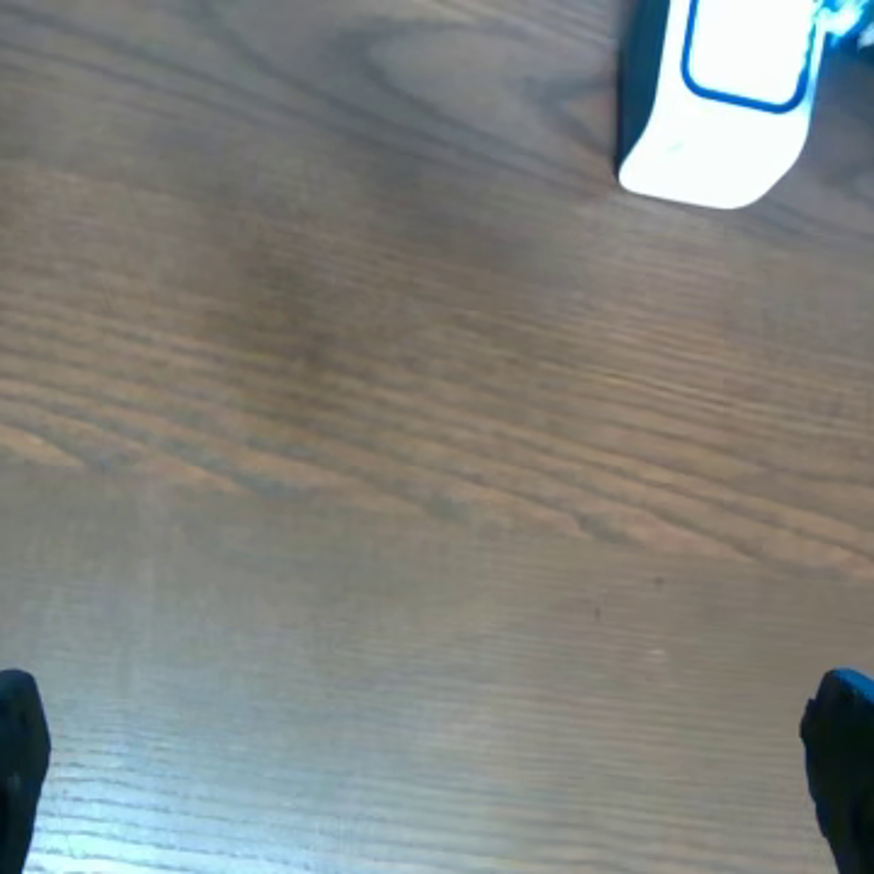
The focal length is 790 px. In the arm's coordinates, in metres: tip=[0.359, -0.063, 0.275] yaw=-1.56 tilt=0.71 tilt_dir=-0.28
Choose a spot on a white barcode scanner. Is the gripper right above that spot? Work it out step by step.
White barcode scanner: pixel (722, 57)
Where the gripper would land: (265, 640)
Error right in the image ≈ 0.209 m
Error up in the image ≈ 0.291 m
Image right, in the arm's axes = (cos(yaw), sin(yaw)) = (cos(-1.56), sin(-1.56)) = (0.011, -1.000)
Image up, in the arm's axes = (-sin(yaw), cos(yaw)) = (1.000, 0.011)
Move = error right * image right + error up * image up = 0.209 * (0.011, -1.000) + 0.291 * (1.000, 0.011) = (0.293, -0.206) m
Goal = tip + move = (0.359, -0.063) + (0.293, -0.206) = (0.652, -0.269) m
Length of the move = sqrt(0.293^2 + (-0.206)^2) = 0.358 m
Lined up (within 0.02 m)? 0.358 >= 0.02, so no
